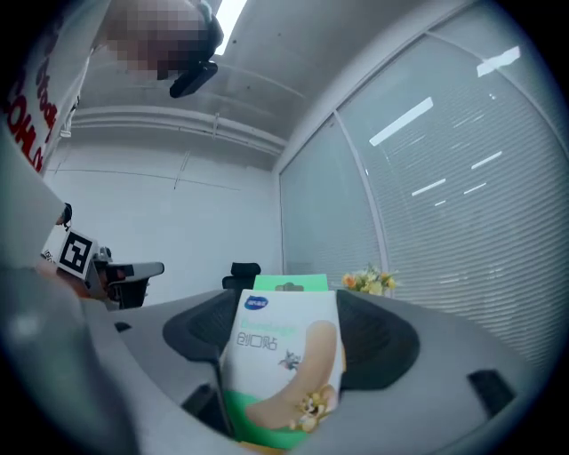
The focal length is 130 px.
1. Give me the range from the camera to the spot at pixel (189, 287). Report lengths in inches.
45.1 inches or so.
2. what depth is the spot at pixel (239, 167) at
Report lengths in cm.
About 186.6 centimeters from the camera.
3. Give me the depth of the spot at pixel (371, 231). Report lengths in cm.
It's roughly 69.4 centimeters from the lens.
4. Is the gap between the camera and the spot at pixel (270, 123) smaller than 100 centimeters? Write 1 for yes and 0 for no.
0
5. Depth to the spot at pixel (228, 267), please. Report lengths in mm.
Roughly 1417 millimeters.
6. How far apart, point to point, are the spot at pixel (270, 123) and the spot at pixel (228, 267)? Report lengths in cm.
Straight line: 227.7 centimeters.
